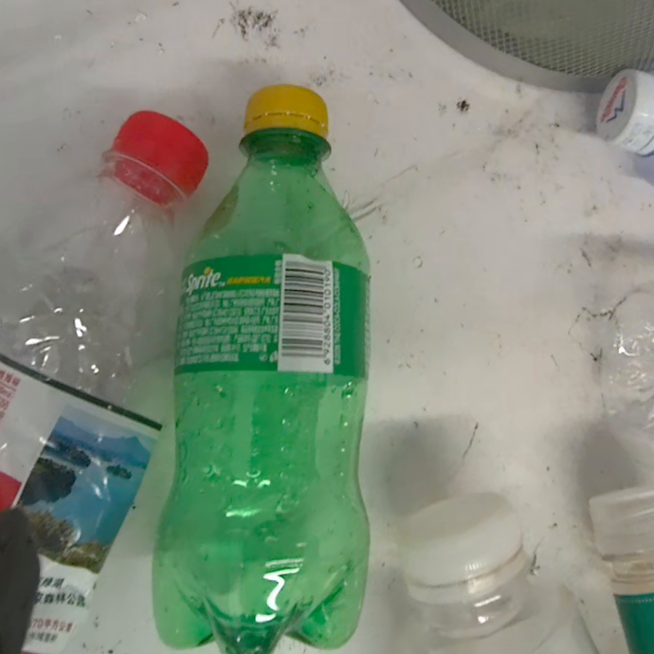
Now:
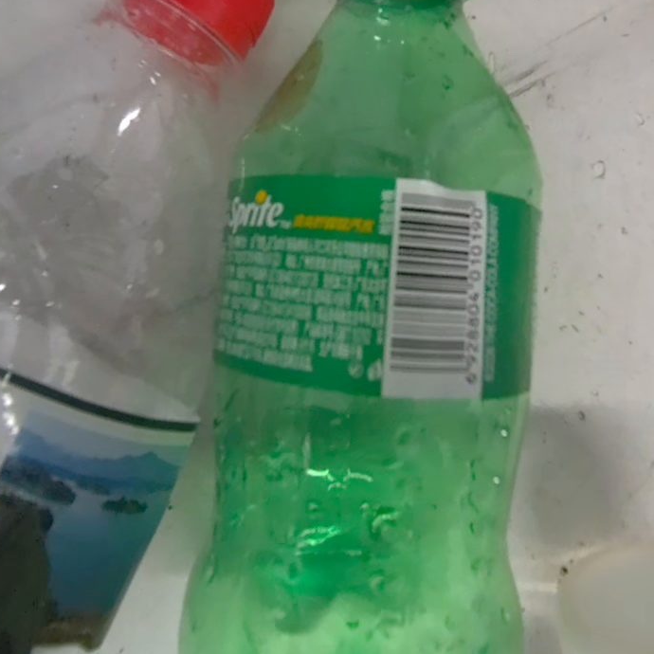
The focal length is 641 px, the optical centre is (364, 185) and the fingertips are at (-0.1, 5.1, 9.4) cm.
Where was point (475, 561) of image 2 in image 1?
[338, 480]
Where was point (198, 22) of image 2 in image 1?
[165, 176]
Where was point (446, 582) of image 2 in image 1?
[319, 488]
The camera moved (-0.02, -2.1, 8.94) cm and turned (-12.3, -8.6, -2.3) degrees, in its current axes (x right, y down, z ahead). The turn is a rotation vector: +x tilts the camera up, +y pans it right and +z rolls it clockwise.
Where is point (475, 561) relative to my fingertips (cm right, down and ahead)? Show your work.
Same point in image 1: (338, 480)
Lens distortion: small
Corrected for the turn = (338, 480) rotated by (12.3, 8.6, 2.3) degrees = (425, 327)
Disparity in y = 327 - 561 = -234 px
Pixels from centre = 327 - 185 = 142 px
Depth = (focal length * move down - pixels from centre * move ahead) / disparity = (641 * (-2.1) - 142 * 8.94) / (-234) = (-1346.1 - 1269.48) / (-234) = -2615.58 / (-234) = 11.2 cm
Right of the camera ~ 1.9 cm
Down from the camera ~ 6.2 cm
From the fingertips = (right, down, depth) - fingertips = (1.9, 6.2, 11.2) - (-0.1, 5.1, 9.4) = (2.0, 1.1, 1.8) cm
Between the fingers? maybe
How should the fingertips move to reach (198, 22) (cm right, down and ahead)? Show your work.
Same point in image 1: (165, 176)
Lens distortion: small
Corrected for the turn = (165, 176) rotated by (12.3, 8.6, 2.3) degrees = (266, 32)
Disparity in x = 266 - 198 = 68 px
Pixels from centre = 266 - 364 = -98 px
Depth = (focal length * move right - pixels from centre * move ahead) / disparity = (641 * (-0.02) - (-98) * 8.94) / 68 = (-12.82 - (-876.12)) / 68 = 863.3 / 68 = 12.7 cm
Right of the camera ~ -3.3 cm
Down from the camera ~ -3.0 cm
From the fingertips = (right, down, depth) - fingertips = (-3.3, -3.0, 12.7) - (-0.1, 5.1, 9.4) = (-3.2, -8.1, 3.3) cm
Between the fingers? no
